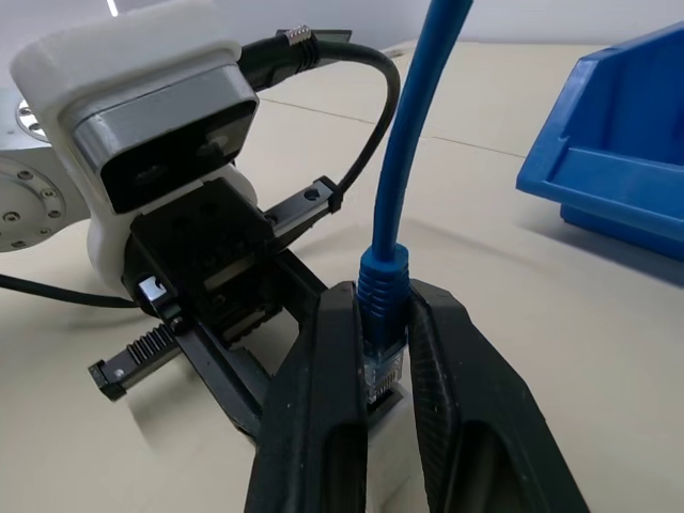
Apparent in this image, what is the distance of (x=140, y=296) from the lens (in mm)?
144

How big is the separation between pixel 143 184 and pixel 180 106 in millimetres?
25

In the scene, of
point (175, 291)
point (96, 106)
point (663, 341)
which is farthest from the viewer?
point (663, 341)

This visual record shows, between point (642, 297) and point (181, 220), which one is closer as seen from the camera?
point (181, 220)

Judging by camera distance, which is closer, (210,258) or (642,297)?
(210,258)

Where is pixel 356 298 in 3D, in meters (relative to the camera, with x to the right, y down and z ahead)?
(0.004, 0.009, 0.086)

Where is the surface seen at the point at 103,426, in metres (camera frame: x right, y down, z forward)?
(-0.095, 0.070, 0.171)

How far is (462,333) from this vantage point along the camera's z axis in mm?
72

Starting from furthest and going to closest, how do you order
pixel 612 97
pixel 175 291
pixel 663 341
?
pixel 612 97, pixel 663 341, pixel 175 291

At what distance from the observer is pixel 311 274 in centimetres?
14.1

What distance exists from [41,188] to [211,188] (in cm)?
8.5

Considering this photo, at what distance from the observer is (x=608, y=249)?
21.2cm

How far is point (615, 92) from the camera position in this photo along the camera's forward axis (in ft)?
0.742

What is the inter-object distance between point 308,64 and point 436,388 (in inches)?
3.96

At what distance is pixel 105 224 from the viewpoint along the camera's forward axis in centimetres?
13.2

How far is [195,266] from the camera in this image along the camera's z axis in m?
0.126

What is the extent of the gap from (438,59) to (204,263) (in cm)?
9.0

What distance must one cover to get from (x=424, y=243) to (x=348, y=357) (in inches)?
7.10

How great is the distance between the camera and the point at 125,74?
88 mm

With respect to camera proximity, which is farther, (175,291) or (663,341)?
(663,341)

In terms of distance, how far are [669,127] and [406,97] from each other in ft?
0.929

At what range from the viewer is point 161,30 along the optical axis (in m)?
0.092

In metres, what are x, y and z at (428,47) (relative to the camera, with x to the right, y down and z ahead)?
(0.014, -0.031, 0.062)
